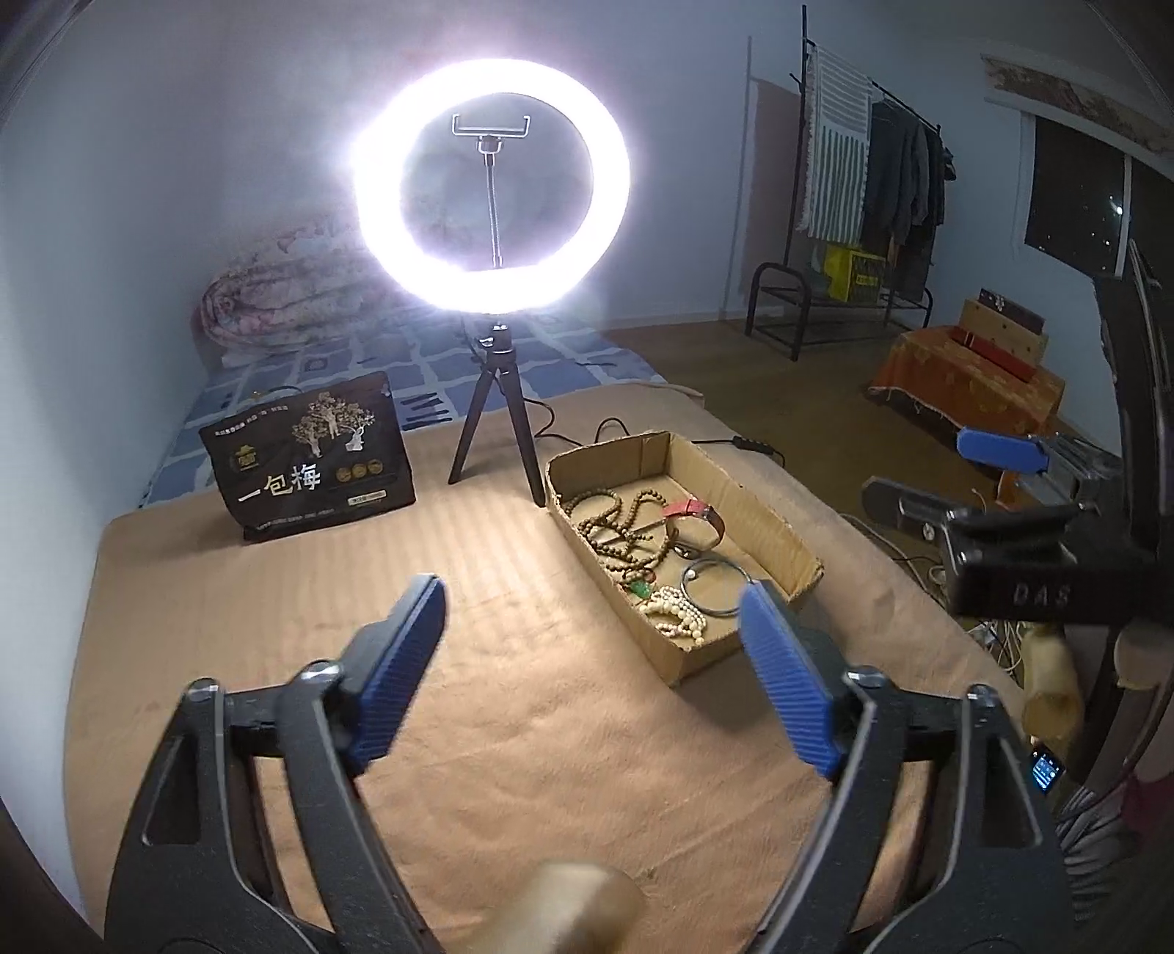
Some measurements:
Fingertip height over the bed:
0.232 m
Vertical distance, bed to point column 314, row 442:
0.096 m
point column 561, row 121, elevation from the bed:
0.403 m
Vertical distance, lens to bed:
0.336 m
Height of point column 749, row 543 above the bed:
0.017 m
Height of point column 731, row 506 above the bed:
0.037 m
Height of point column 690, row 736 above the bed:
0.000 m
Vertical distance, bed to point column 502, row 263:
0.258 m
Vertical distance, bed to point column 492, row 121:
0.403 m
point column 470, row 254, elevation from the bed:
0.269 m
